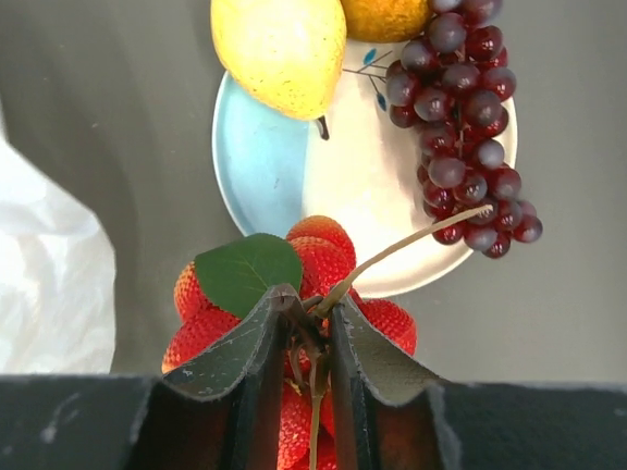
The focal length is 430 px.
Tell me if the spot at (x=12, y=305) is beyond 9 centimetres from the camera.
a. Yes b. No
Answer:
a. Yes
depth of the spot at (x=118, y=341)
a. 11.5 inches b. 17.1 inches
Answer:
a. 11.5 inches
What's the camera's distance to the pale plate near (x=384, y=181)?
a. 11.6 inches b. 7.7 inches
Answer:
a. 11.6 inches
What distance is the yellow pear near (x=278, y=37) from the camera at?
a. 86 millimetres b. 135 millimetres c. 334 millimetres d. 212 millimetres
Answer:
d. 212 millimetres
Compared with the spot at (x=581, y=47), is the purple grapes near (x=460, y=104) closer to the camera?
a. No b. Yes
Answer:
b. Yes
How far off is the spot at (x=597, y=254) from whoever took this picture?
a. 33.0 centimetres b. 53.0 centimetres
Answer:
a. 33.0 centimetres
